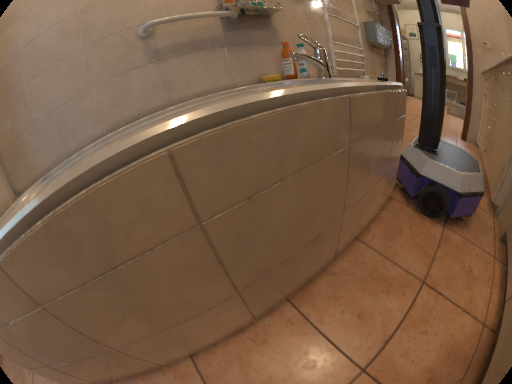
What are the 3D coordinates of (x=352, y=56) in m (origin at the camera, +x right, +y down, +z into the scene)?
(0.882, -1.239, 1.230)

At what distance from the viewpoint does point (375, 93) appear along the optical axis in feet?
1.166

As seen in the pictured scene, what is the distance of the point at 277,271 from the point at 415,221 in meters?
0.681

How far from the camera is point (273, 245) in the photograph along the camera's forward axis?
0.341 m

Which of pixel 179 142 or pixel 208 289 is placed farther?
pixel 208 289

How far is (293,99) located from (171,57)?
2.473 ft

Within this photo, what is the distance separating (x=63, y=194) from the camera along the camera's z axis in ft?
0.415

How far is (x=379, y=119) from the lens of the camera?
409 millimetres

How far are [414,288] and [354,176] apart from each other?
17.23 inches

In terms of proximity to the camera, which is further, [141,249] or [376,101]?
[376,101]

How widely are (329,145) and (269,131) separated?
0.473ft

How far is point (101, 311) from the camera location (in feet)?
0.601

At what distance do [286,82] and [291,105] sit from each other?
2.350 feet

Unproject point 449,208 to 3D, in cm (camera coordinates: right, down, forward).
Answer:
(85.0, 7.2, 50.1)

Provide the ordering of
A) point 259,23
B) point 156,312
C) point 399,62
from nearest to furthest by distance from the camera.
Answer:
point 156,312, point 259,23, point 399,62

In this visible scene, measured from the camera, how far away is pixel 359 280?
19.16 inches

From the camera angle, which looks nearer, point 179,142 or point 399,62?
point 179,142

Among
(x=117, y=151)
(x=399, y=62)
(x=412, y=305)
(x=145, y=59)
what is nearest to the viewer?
(x=117, y=151)

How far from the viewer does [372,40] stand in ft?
3.912

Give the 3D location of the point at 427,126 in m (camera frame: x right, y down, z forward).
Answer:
(0.755, -0.289, 0.539)

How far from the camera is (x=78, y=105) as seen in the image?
1.574 ft

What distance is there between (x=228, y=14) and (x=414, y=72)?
6.453m

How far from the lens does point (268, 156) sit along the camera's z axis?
0.252 meters
